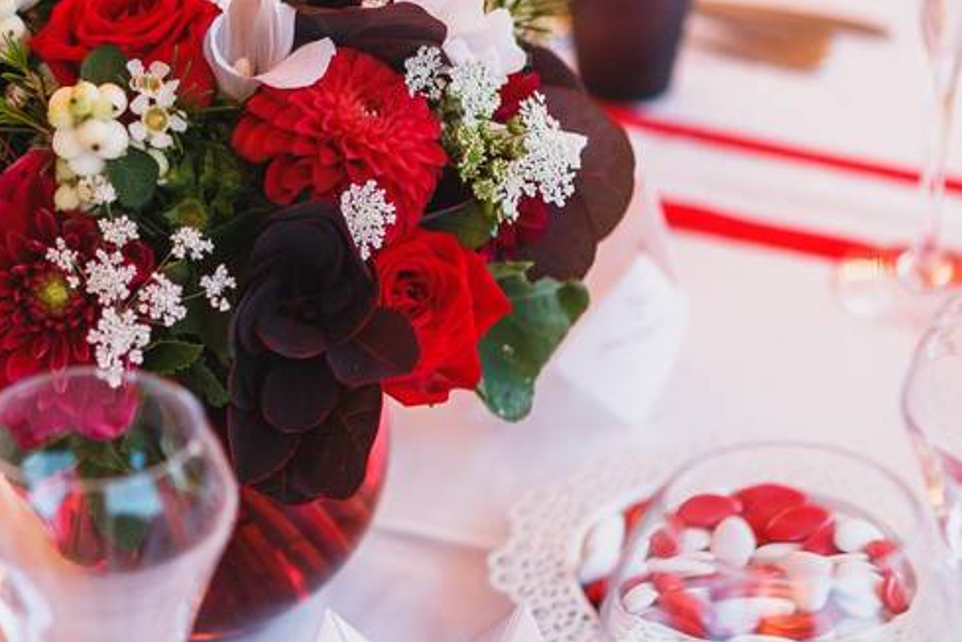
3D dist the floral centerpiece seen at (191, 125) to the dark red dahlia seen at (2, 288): 2.9 in
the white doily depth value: 36.9 in
